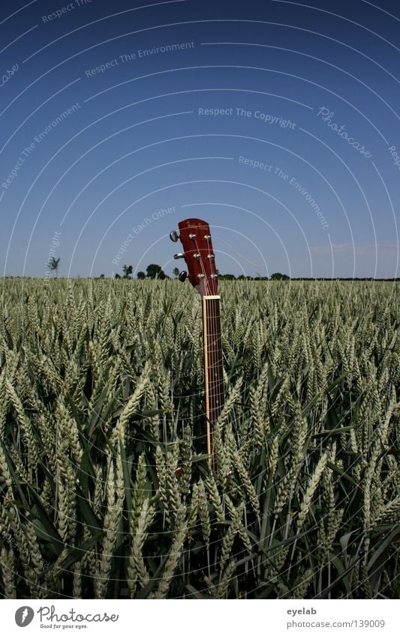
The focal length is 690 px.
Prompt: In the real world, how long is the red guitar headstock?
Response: 0.19 meters

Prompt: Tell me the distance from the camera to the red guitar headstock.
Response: 1.59 meters

